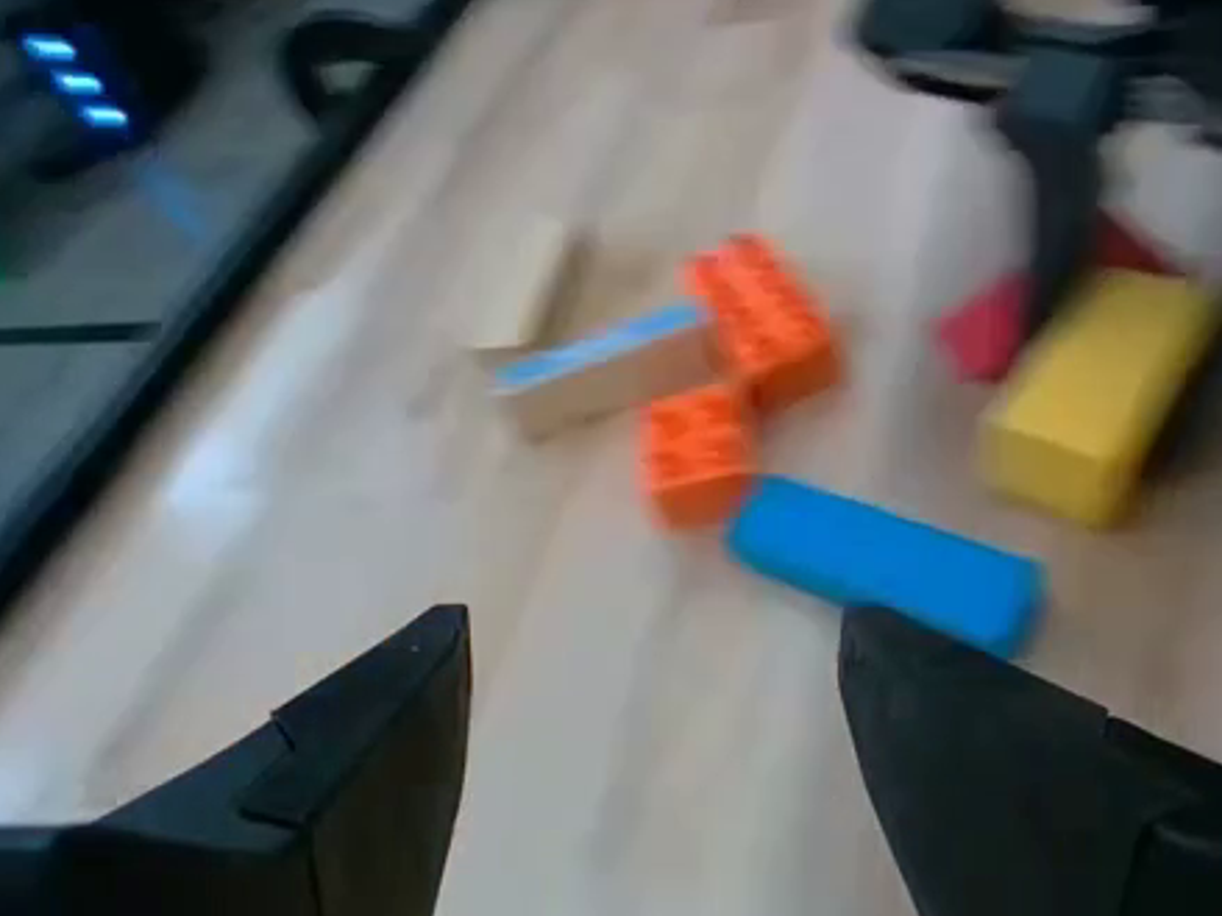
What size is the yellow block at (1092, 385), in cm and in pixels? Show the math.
Actual size ≈ 6.6 cm
Opposite edges: (1035, 502), (1148, 275)
Size in pixels = √((1148 − 1035)² + (502 − 275)²) = 254 px
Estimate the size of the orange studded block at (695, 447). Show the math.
Actual size ≈ 4.1 cm
Opposite edges: (685, 394), (711, 522)
Size in pixels = √((711 − 685)² + (522 − 394)²) = 131 px
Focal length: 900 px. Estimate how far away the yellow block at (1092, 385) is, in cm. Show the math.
Depth = focal length × actual size ÷ size in pixels = 900 × 6.6 ÷ 254 = 23.4 cm
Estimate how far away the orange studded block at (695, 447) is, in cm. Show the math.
Depth = focal length × actual size ÷ size in pixels = 900 × 4.1 ÷ 131 = 28.2 cm
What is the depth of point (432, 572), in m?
0.30
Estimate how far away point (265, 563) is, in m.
0.33
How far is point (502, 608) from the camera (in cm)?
27.8
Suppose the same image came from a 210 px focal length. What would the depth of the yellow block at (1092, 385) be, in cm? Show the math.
Depth = focal length × actual size ÷ size in pixels = 210 × 6.6 ÷ 254 = 5.5 cm
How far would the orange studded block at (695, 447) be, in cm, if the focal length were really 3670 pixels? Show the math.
Depth = focal length × actual size ÷ size in pixels = 3670 × 4.1 ÷ 131 = 114.9 cm
